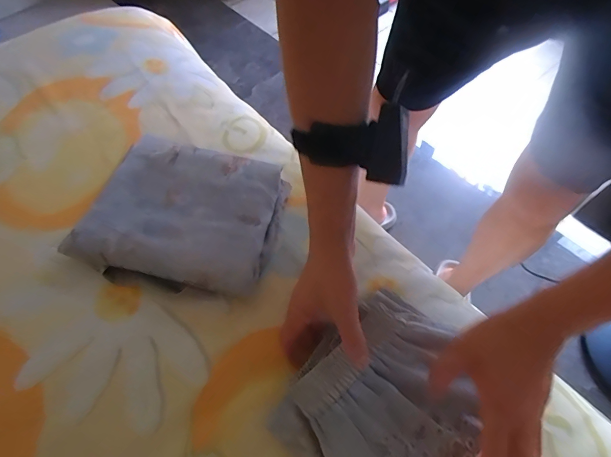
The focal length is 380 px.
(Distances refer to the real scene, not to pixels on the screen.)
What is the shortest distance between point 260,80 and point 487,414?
126.9cm

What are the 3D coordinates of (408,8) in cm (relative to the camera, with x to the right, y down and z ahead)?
(13.1, -28.0, 47.9)

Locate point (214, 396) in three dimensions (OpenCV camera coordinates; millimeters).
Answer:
(-104, 193, 432)

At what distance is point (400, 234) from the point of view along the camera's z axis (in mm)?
1051

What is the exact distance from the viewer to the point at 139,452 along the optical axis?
40.5 cm

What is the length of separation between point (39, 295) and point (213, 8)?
1.594m

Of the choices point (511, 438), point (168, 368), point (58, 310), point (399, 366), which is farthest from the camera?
point (58, 310)

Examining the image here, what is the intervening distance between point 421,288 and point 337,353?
17.4 cm

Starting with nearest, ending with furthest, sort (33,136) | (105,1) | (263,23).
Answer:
(33,136)
(263,23)
(105,1)

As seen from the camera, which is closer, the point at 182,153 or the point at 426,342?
the point at 426,342

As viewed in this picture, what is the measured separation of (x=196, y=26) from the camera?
166.4 cm

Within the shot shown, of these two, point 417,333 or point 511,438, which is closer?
point 511,438

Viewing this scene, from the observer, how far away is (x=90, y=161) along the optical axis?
60.5 cm

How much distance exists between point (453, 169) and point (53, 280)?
988 millimetres

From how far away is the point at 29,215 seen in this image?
54.8 cm

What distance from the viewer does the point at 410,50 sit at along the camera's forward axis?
49.5 cm

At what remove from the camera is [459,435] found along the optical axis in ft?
1.253

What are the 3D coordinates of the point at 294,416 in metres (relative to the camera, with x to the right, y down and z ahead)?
(-0.011, 0.194, 0.389)

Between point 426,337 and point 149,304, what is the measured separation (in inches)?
13.28

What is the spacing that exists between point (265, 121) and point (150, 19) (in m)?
0.436

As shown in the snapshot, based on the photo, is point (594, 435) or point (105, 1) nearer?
point (594, 435)

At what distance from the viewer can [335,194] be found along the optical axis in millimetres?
366

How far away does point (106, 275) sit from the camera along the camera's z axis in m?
0.485
